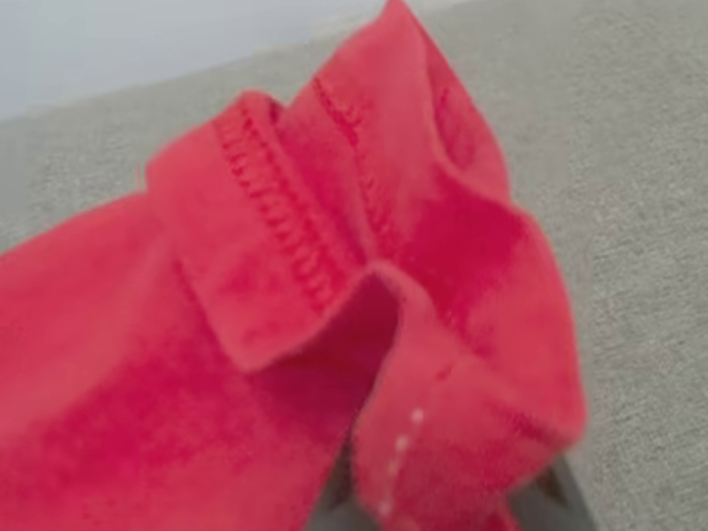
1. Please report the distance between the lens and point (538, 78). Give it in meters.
0.271 meters
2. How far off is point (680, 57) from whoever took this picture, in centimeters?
27.5 centimeters
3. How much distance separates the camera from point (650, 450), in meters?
0.167 meters
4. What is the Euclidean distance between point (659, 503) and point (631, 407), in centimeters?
2.3 centimeters
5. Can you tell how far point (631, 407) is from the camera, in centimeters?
17.5 centimeters
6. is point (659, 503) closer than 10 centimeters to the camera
no
